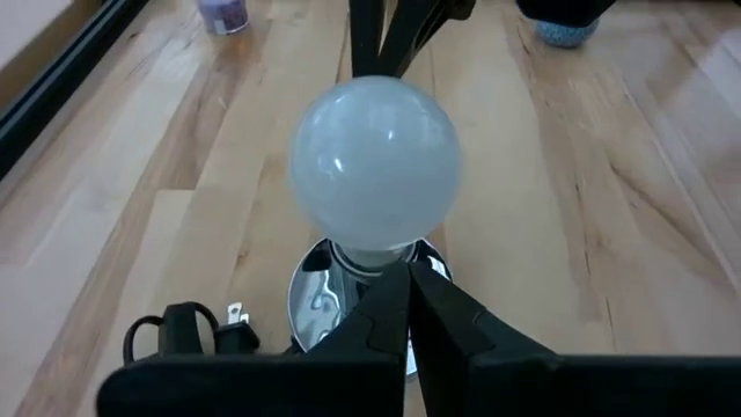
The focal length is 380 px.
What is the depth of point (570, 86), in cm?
35.6
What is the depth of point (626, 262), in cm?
24.6
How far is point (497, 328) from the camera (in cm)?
6.6
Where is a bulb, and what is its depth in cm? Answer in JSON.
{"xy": [374, 174], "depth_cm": 11.9}
